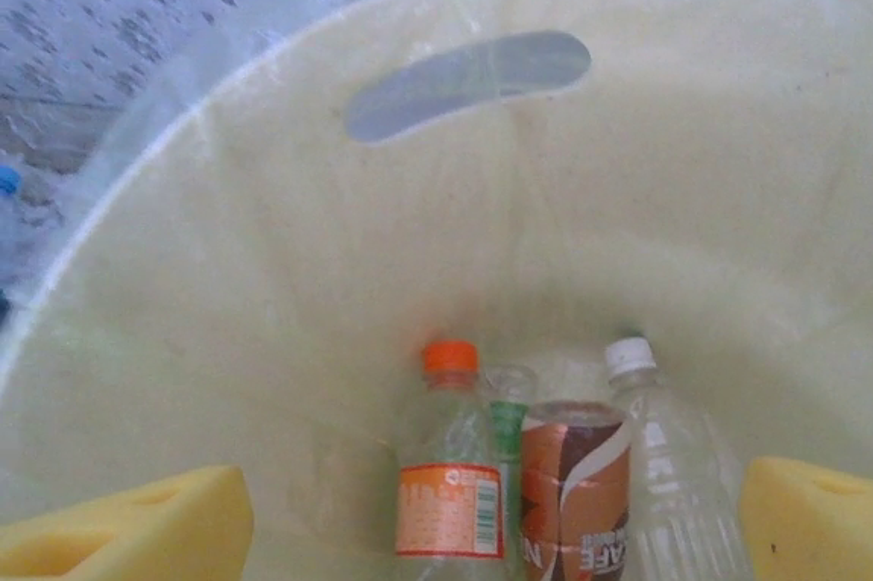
Prompt: On a mirror-reversed display of this view, which side of the white cap at <629, 355> would the bottle at <450, 569> show up on, right or left? Return JSON.
Response: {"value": "right"}

Prompt: For an observer opposite the camera and looking at it, does the white cap at <629, 355> appear to the right of the bottle at <450, 569>? Return JSON.
Response: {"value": "no"}

